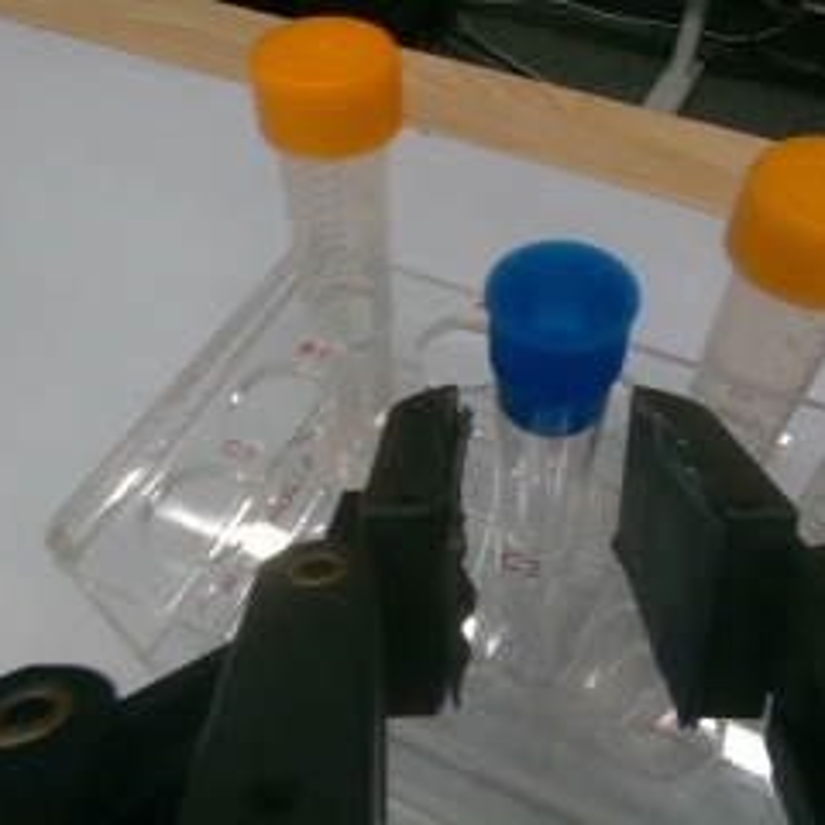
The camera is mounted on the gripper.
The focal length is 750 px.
(1) I'd like the real length of the blue cap, please.
[1] 6 cm [2] 2 cm [3] 11 cm [4] 3 cm
Solution: 2
